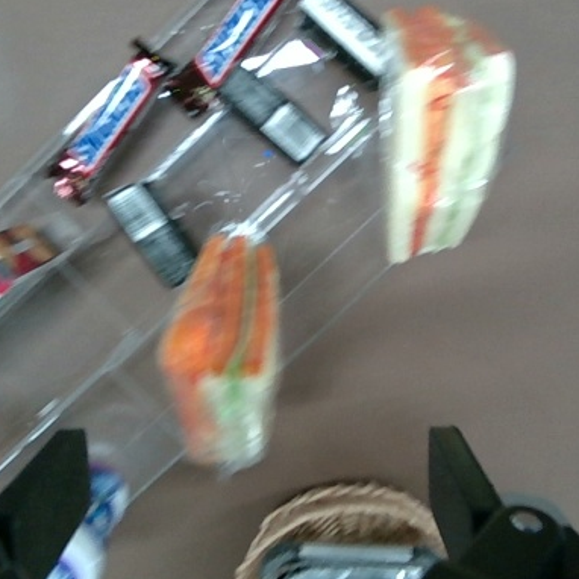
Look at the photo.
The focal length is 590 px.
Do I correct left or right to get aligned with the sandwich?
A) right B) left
B
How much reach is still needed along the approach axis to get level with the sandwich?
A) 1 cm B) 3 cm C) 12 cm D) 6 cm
C
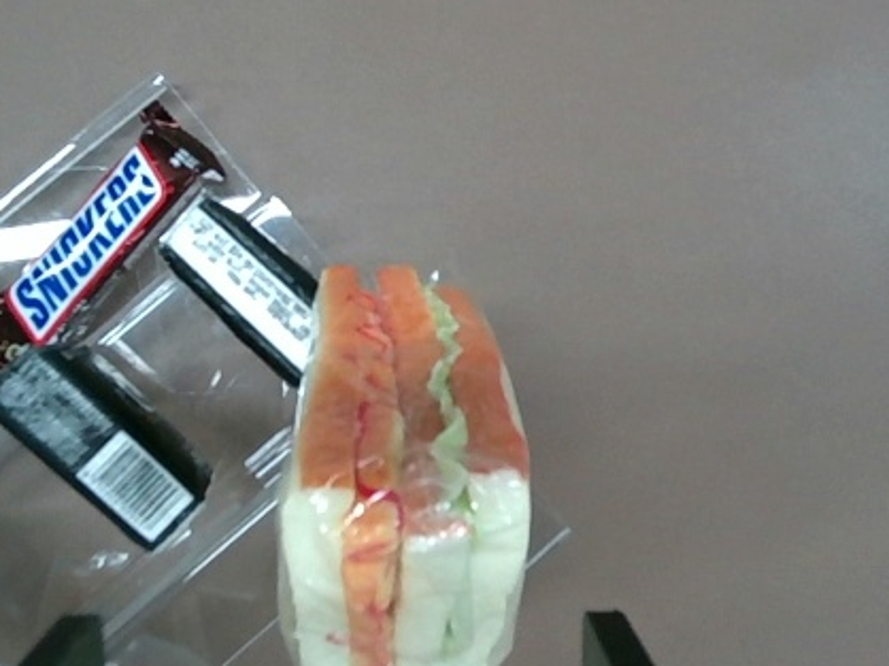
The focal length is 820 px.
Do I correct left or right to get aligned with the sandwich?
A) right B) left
A
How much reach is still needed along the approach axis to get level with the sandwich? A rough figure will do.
1 cm
